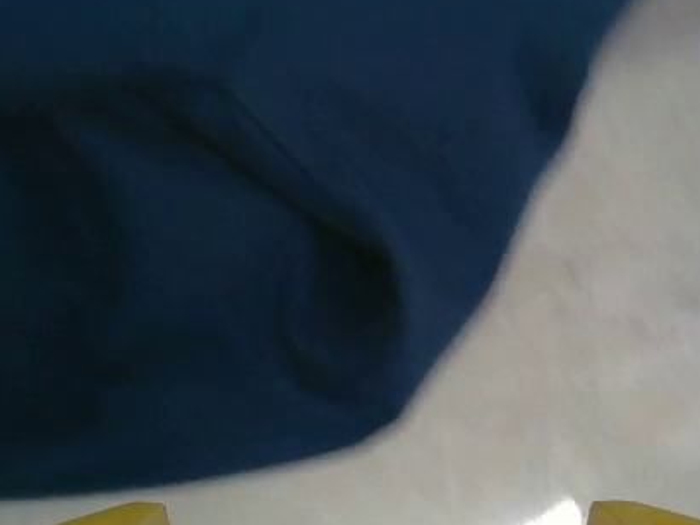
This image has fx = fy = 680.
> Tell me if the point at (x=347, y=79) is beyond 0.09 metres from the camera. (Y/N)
Y
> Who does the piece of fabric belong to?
Can't tell from the photo
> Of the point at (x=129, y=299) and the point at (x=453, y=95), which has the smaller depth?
the point at (x=129, y=299)
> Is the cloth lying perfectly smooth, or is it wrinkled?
It is wrinkled, with visible creases and folds.
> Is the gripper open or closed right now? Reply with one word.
Open
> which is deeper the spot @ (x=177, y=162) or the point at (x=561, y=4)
the point at (x=561, y=4)
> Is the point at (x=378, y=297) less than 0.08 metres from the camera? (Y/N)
N
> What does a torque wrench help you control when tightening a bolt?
How much twisting force is applied
